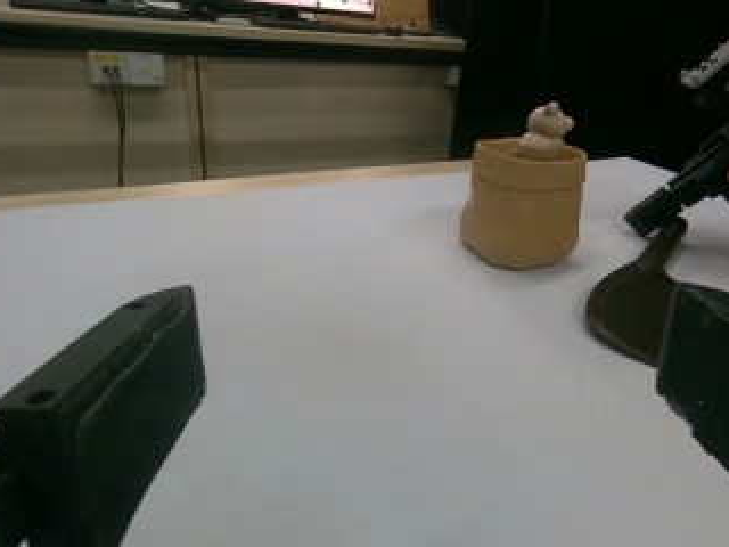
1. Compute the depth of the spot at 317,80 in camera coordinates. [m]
It's about 1.527m away.
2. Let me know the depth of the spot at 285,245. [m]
0.347m.
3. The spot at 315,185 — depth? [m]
Its depth is about 0.454m.
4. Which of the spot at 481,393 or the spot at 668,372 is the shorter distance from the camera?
the spot at 668,372
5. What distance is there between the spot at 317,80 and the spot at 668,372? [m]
Best guess: 1.575m.
